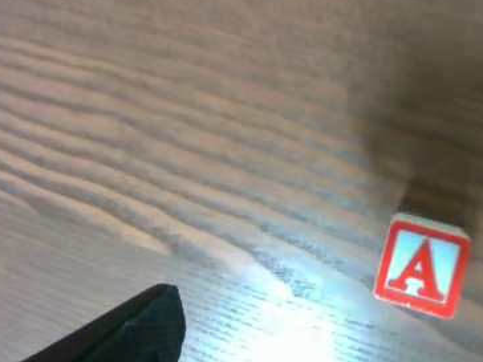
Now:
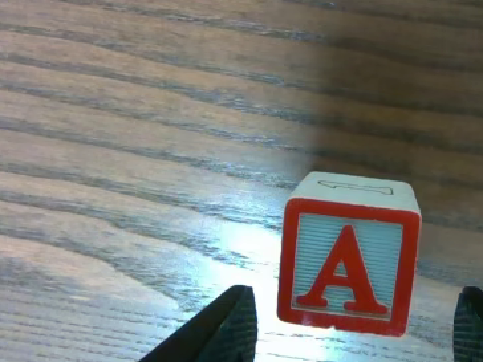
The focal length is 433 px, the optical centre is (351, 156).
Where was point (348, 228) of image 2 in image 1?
[427, 242]
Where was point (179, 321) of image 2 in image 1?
[289, 303]
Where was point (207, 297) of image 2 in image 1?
[311, 289]
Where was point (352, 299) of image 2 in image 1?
[423, 287]
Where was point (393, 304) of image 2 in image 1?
[448, 294]
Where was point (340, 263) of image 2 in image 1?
[418, 263]
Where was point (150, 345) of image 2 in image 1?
[264, 318]
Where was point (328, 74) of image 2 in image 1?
[417, 153]
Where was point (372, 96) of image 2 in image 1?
[443, 170]
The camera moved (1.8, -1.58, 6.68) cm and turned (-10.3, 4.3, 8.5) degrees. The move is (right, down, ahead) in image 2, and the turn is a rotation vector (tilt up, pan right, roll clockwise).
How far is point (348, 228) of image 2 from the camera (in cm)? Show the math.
Match in image 1: (427, 242)
Lens distortion: small
With the camera's turn undone = (427, 242) rotated by (10.3, -4.3, -8.5) degrees = (399, 153)
Shift in y = 153 - 228 = -75 px
Pixels from centre = 153 - 156 = -3 px
Depth = (focal length * move down - pixels from centre * move ahead) / shift = (433 * (-1.58) - (-3) * 6.68) / (-75) = (-684.14 - (-20.04)) / (-75) = -664.1 / (-75) = 8.9 cm
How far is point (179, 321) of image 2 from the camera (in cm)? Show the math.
Match in image 1: (289, 303)
Lens distortion: small
With the camera's turn undone = (289, 303) rotated by (10.3, -4.3, -8.5) degrees = (275, 231)
Shift in x = 275 - 179 = 96 px
Pixels from centre = 275 - 351 = -76 px
Depth = (focal length * move right - pixels from centre * move ahead) / shift = (433 * 1.8 - (-76) * 6.68) / 96 = (779.4 - (-507.68)) / 96 = 1287.08 / 96 = 13.4 cm
